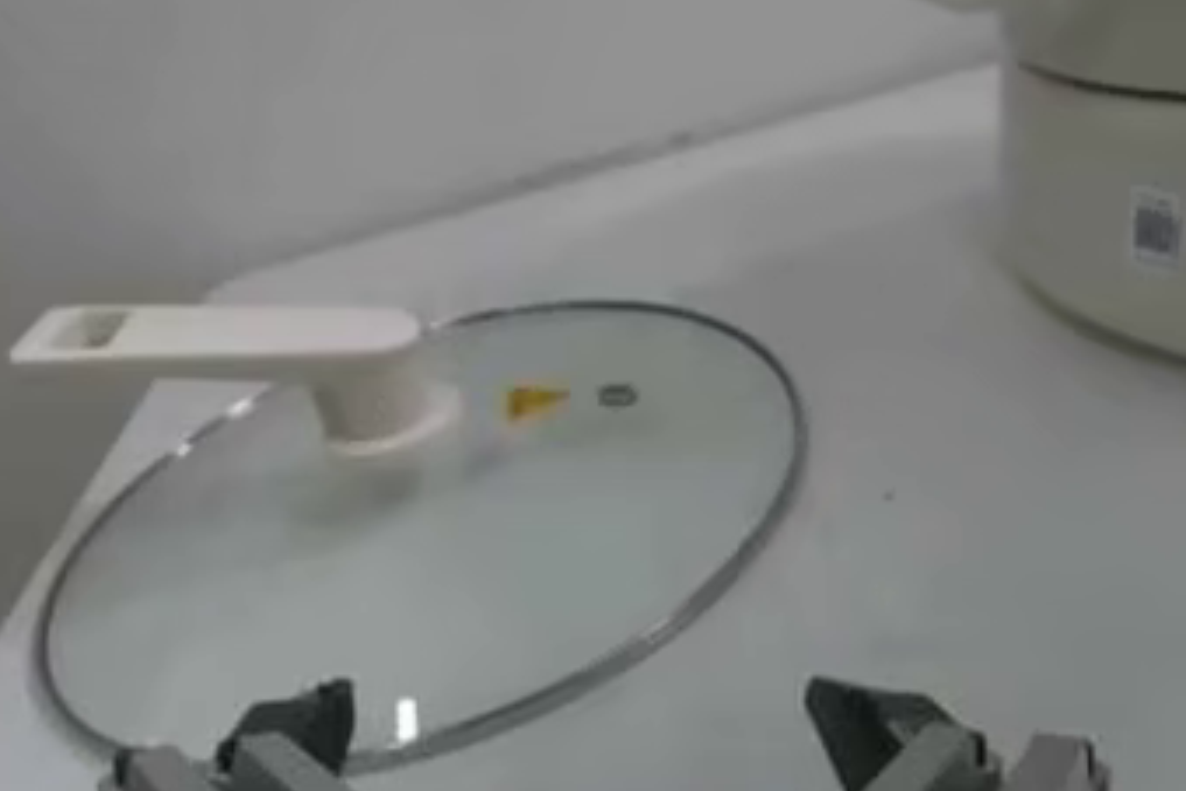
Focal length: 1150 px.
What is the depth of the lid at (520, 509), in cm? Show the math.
Physical size ~ 27.2 cm
Endpoints: (46, 688), (799, 405)
Size in pixels = sqrt((799 - 46)**2 + (688 - 405)**2) = 804 px
Depth = focal length * physical size / size in pixels = 1150 * 27.2 / 804 = 38.9 cm
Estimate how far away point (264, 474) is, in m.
0.47
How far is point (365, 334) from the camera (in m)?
0.39
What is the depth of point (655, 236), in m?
0.58
